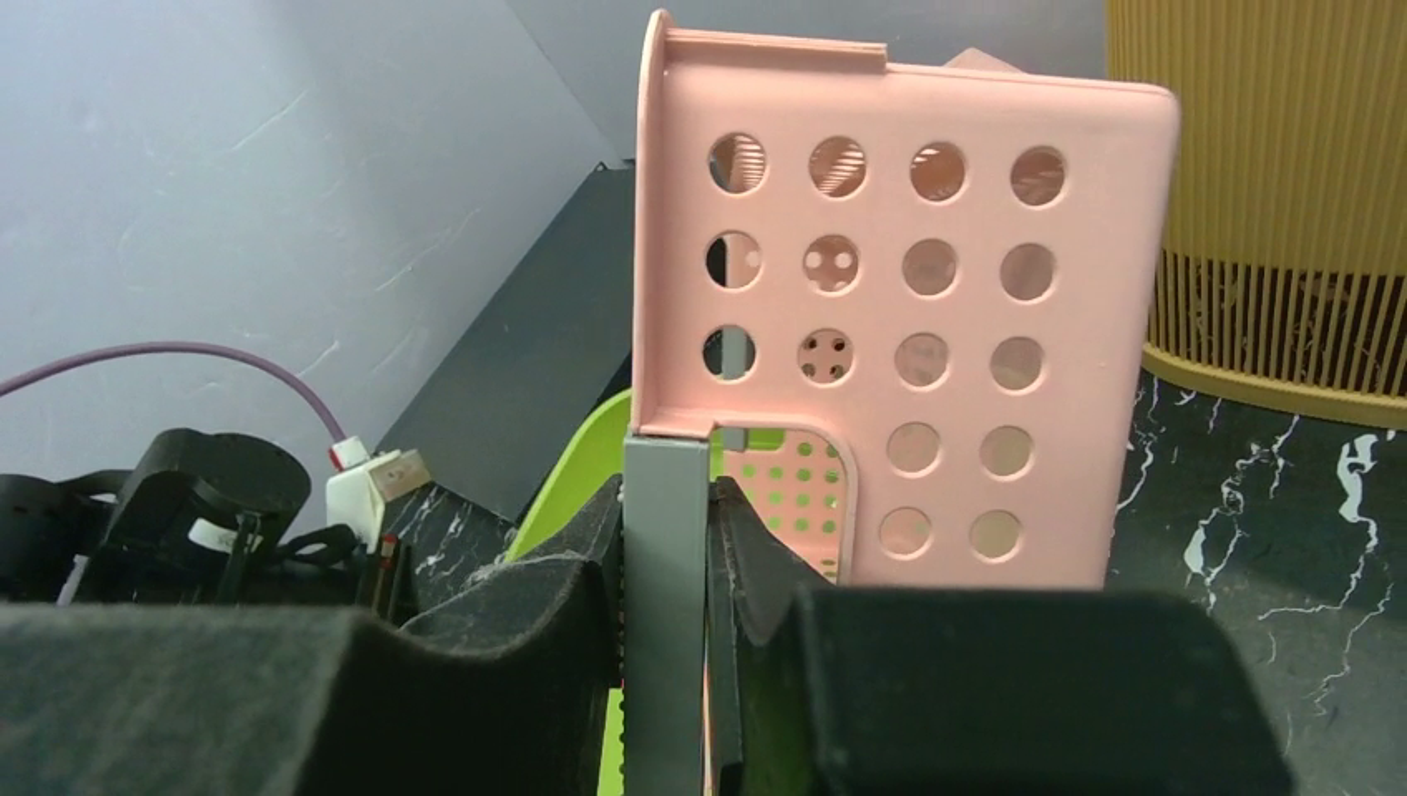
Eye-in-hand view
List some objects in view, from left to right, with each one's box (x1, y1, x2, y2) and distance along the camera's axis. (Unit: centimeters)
- green plastic basket: [506, 390, 786, 796], 55.1 cm
- pink perforated plastic basket: [632, 12, 1178, 587], 11.8 cm
- gold ribbed bin: [1108, 0, 1407, 428], 33.9 cm

